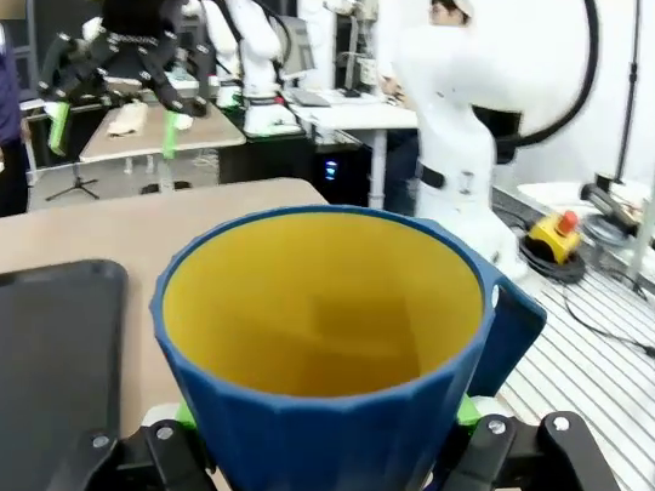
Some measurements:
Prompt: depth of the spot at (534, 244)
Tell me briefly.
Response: Approximately 30.6 inches.

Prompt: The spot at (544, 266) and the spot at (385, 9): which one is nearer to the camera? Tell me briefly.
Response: the spot at (544, 266)

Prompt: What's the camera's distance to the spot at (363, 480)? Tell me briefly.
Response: Roughly 3.2 inches from the viewpoint.

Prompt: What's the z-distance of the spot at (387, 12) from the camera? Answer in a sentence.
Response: The depth is 162.4 inches.

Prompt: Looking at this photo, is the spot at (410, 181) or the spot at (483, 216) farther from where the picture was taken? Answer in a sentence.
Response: The spot at (410, 181) is farther.

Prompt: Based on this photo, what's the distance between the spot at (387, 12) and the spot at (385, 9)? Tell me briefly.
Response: Best guess: 2.3 inches.

